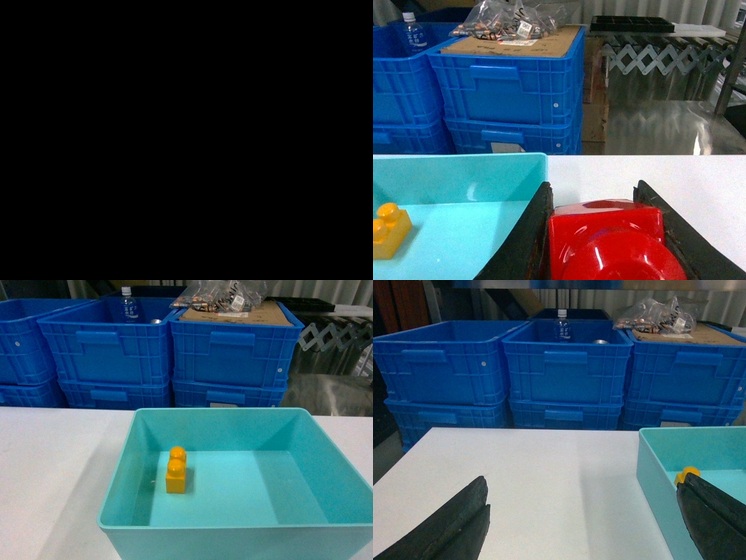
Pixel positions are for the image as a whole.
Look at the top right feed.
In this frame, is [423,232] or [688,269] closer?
[688,269]

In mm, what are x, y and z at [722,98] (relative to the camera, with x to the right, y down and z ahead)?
(786, -201, 1257)

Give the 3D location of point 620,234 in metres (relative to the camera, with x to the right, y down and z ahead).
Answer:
(0.015, 0.023, 0.065)

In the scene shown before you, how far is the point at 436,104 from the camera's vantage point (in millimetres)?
650

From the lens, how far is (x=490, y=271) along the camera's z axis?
6.3 cm

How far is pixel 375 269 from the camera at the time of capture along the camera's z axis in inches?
14.83

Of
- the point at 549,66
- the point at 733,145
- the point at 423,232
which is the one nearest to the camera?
the point at 423,232

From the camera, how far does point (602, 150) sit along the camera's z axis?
3.638 feet

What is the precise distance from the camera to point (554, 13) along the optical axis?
0.81m

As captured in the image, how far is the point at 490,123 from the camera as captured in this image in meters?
0.64

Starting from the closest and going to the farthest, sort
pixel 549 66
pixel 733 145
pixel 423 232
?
1. pixel 423 232
2. pixel 549 66
3. pixel 733 145

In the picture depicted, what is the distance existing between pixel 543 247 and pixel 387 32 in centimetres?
106.5

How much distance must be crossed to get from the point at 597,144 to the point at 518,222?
1.05 meters

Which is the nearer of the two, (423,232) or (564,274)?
(564,274)

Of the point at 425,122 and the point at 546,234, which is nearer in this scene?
the point at 546,234

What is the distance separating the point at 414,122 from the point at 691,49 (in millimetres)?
1350

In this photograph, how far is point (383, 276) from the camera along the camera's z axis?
368 mm

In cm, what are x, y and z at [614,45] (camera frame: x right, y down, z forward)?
(29.8, -51.2, 143.0)

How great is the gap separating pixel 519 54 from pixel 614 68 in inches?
59.14

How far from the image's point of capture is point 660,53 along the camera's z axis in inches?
54.76

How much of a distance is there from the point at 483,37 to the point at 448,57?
0.633ft

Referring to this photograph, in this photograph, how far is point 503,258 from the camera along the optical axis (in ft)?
0.21

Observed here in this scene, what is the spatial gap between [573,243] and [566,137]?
58.1 centimetres
